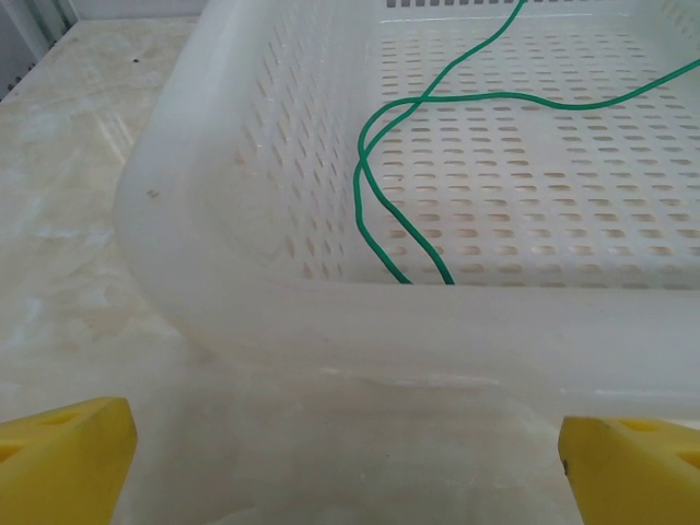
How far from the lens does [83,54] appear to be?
1.102 feet

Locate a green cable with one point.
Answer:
[364, 161]

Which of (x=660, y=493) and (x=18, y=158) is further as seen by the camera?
(x=18, y=158)

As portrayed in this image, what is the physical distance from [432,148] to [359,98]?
0.174 feet

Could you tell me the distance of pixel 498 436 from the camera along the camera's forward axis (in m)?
0.14

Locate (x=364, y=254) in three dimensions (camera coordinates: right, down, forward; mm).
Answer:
(10, -5, 189)

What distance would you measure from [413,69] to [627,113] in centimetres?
12.6

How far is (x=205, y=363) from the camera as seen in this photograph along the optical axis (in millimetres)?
168

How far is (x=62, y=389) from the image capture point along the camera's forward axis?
0.538 feet

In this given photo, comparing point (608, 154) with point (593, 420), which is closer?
point (593, 420)

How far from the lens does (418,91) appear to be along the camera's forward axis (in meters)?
0.26

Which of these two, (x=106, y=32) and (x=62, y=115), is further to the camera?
(x=106, y=32)

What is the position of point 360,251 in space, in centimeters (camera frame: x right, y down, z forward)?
(0.8, -0.7, 19.0)

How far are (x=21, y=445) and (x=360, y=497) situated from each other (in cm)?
9.8

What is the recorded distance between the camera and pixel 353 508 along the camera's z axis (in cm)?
13.4

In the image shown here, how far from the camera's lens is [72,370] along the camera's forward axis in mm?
169

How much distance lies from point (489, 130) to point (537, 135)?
0.083 ft

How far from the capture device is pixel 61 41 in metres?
0.35
